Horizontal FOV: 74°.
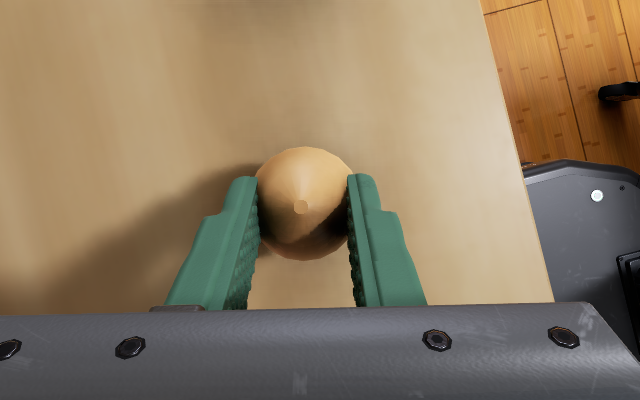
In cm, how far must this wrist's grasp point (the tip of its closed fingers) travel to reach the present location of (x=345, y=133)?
6.5

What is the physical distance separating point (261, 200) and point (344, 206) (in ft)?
0.094

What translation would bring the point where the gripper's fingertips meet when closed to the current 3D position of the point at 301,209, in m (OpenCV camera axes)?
(0.000, 0.004, -0.026)

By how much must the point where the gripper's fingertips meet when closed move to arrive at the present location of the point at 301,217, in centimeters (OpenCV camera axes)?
(0.0, 0.7, -2.5)

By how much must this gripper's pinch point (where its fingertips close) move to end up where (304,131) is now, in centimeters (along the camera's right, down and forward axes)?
(-0.2, -3.4, 5.3)

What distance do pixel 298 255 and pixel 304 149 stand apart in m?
0.040

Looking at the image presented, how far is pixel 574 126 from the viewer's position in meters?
0.970

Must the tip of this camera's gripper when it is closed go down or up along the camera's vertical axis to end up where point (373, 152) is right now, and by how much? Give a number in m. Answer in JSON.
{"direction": "up", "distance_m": 0.024}

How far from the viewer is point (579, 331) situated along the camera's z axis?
7.1 centimetres

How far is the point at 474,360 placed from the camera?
0.216ft

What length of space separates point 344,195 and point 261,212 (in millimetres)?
29

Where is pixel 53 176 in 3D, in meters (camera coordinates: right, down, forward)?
(-0.137, -0.012, 0.218)

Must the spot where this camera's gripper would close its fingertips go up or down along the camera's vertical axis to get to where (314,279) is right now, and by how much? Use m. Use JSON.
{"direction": "down", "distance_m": 0.042}

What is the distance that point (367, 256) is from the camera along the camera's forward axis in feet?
0.369

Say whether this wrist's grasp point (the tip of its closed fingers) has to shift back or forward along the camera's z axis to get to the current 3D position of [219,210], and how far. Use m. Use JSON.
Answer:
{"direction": "forward", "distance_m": 0.054}

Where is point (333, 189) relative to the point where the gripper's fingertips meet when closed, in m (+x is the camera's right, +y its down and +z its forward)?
(0.011, -0.003, -0.020)

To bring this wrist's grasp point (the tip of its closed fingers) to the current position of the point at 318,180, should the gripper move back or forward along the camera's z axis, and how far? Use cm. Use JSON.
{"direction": "back", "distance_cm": 2.1}

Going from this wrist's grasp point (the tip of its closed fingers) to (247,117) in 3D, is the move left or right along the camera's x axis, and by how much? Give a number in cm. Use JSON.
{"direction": "left", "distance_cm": 3.1}

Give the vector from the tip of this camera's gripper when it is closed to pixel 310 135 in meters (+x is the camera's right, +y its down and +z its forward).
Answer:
(0.001, -0.032, 0.053)

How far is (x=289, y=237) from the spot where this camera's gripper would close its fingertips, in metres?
0.025
